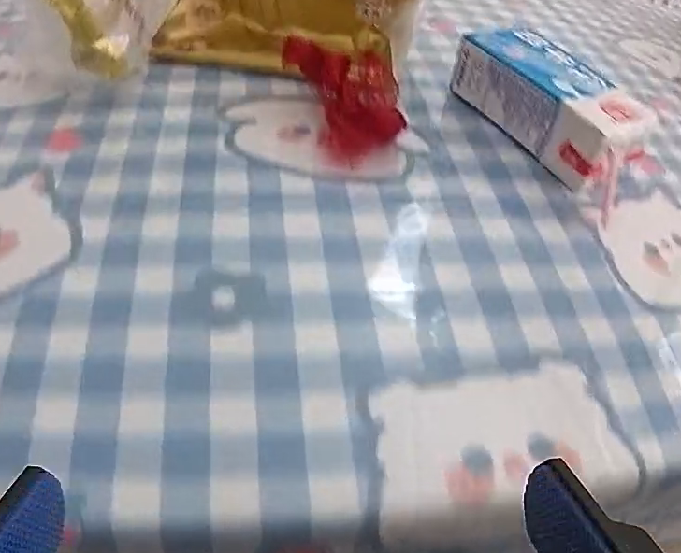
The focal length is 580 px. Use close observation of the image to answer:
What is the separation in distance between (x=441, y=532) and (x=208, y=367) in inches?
3.78

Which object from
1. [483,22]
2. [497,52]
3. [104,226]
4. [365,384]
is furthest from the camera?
[483,22]

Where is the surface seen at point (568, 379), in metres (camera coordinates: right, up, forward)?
(0.088, -0.038, 0.206)

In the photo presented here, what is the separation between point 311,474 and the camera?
0.17m

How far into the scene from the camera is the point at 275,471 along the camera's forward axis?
0.551ft

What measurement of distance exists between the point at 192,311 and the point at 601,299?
0.570ft

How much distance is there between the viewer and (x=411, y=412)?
0.19 meters

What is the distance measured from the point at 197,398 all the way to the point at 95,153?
0.15 meters

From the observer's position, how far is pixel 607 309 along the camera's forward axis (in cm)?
23.5

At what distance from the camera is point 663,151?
1.140ft

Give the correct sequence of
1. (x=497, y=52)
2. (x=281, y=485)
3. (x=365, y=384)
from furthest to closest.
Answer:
(x=497, y=52)
(x=365, y=384)
(x=281, y=485)

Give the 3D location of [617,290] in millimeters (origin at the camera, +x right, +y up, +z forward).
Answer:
(128, -4, 244)

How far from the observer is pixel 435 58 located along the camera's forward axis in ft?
1.25

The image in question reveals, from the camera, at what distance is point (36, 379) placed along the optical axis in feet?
0.58

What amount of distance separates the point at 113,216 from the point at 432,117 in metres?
0.18

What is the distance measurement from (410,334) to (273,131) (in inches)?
5.45

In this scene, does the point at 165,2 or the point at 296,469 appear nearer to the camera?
the point at 296,469

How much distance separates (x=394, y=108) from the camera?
28.8cm

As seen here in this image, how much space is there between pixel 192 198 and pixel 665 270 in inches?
9.17

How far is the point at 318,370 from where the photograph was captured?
19.5cm

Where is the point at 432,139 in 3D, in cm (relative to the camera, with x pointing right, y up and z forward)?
(5.0, 7.4, 30.4)

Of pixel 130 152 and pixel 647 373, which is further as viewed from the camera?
pixel 130 152

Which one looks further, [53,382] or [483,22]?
[483,22]
